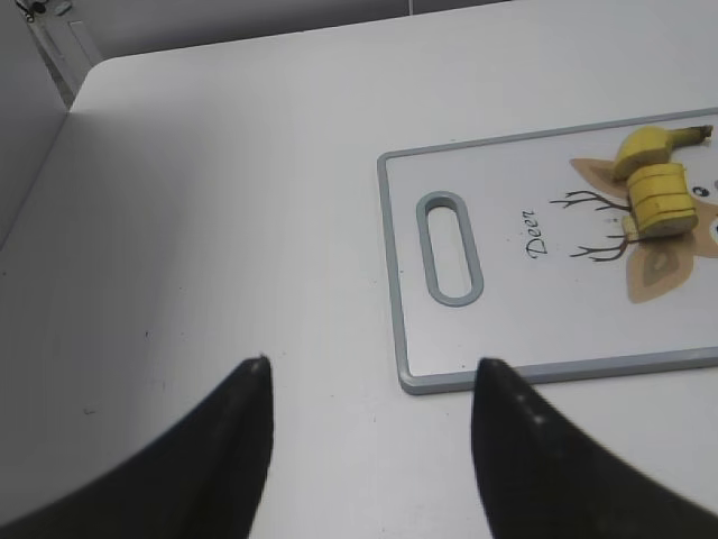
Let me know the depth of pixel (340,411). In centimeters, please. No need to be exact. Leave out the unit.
35

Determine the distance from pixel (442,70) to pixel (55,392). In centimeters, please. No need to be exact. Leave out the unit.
44

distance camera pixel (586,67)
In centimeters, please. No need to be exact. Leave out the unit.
54

